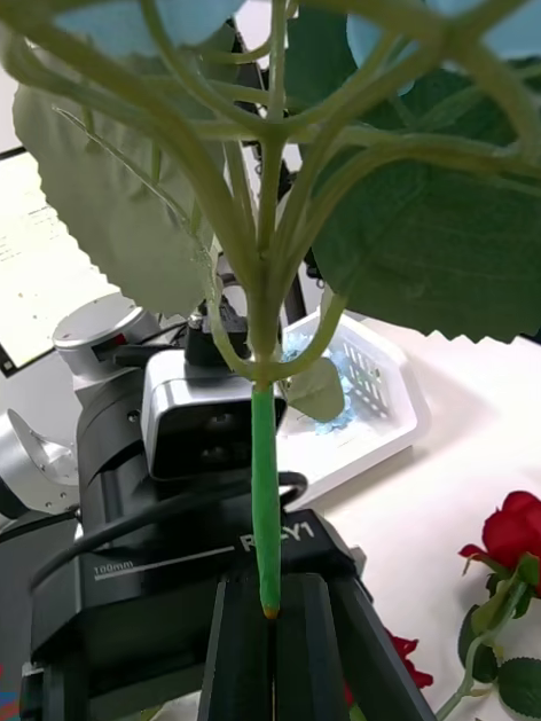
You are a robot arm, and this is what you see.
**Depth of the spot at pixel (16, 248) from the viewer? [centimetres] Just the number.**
149.1

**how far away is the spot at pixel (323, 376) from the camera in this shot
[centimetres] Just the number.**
59.9

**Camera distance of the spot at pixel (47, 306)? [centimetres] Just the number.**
157.0

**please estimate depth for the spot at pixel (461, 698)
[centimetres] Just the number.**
30.8

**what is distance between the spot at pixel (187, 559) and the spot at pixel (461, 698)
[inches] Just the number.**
10.7

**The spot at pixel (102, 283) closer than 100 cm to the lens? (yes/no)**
no

